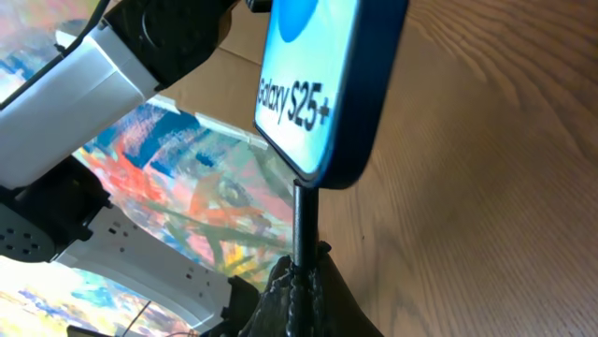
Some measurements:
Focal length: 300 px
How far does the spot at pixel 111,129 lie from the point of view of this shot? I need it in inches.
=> Close to 36.9in.
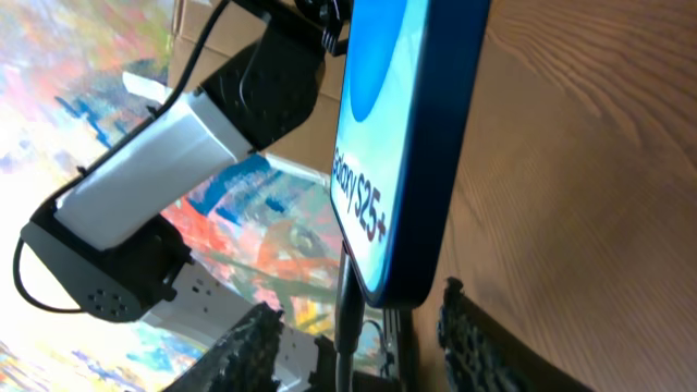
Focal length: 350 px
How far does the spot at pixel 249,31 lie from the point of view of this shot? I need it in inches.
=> Close to 27.9in.
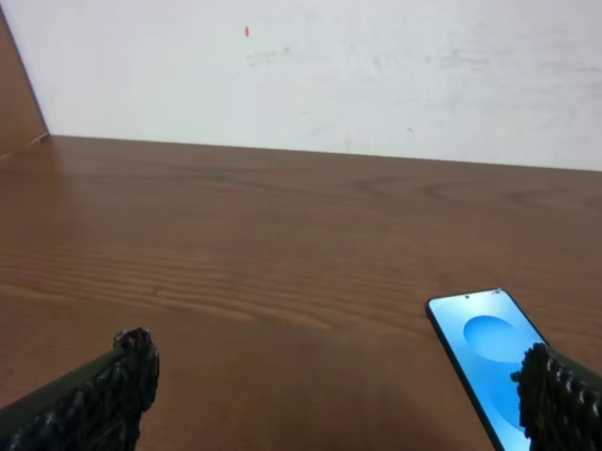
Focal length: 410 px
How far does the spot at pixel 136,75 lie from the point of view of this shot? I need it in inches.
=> Close to 24.4in.
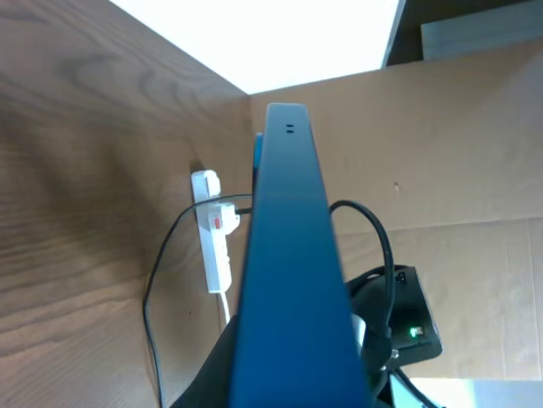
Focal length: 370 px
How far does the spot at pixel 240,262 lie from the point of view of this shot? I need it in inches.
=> Close to 31.2in.
